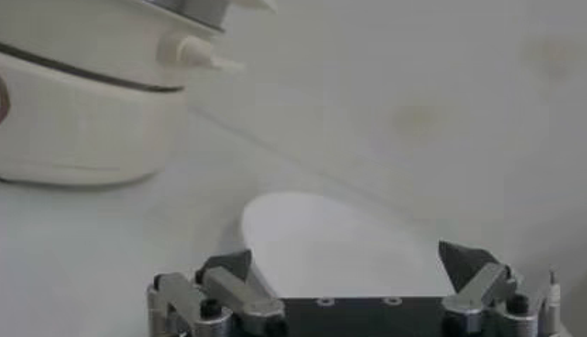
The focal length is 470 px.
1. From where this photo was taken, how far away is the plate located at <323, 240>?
roughly 46.3 cm
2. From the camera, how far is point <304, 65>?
roughly 70.6 cm
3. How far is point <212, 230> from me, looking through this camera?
roughly 40.2 cm
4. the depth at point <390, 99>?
roughly 70.4 cm
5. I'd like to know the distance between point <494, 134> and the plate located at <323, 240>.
roughly 38.7 cm
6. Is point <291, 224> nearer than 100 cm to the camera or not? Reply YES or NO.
YES
